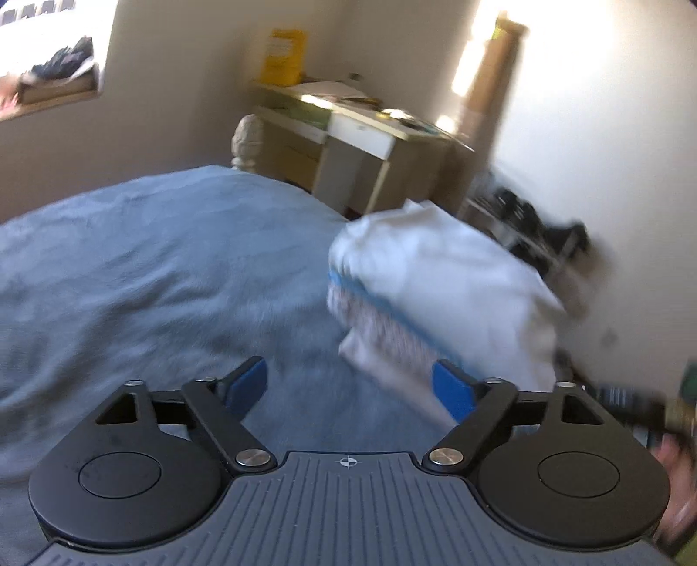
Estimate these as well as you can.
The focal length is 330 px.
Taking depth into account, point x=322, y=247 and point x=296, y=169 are 123.1 centimeters apart.
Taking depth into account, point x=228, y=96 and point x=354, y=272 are 139.7 centimeters apart.
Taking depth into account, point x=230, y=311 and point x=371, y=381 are 21.1 centimeters apart.
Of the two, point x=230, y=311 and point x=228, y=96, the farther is point x=228, y=96.
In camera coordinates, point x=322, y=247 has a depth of 62.2 centimeters.
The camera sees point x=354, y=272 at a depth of 33.5 centimeters.
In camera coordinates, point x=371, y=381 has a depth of 41.2 centimeters.
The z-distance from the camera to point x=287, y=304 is 46.8 centimeters.
